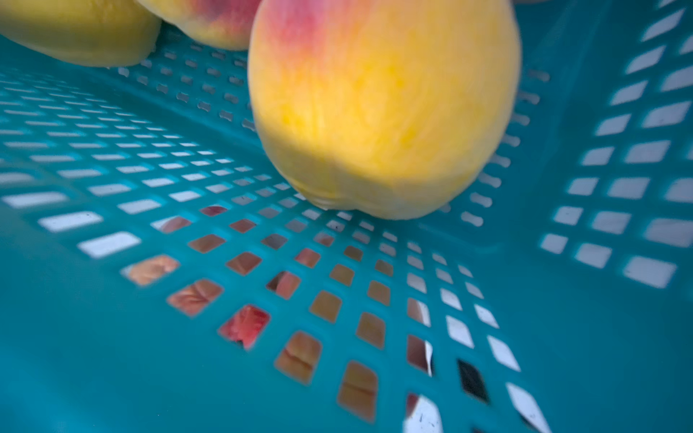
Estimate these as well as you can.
Quick one: depth of the surface at (319, 117)? No need to be exact. ~0.06 m
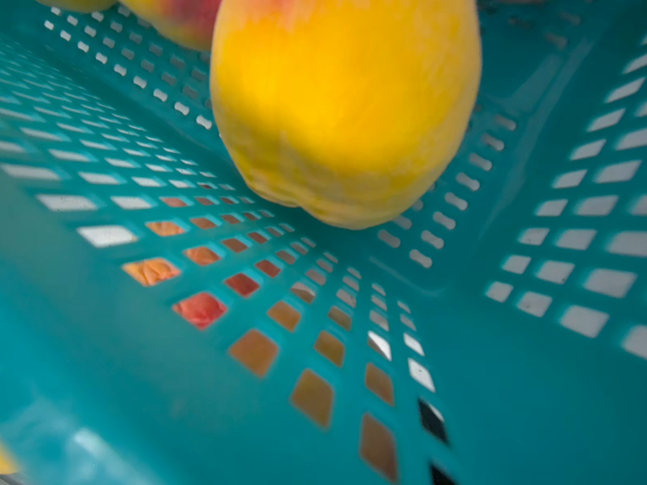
Quick one: depth of the surface at (149, 60)? No need to be exact. ~0.16 m
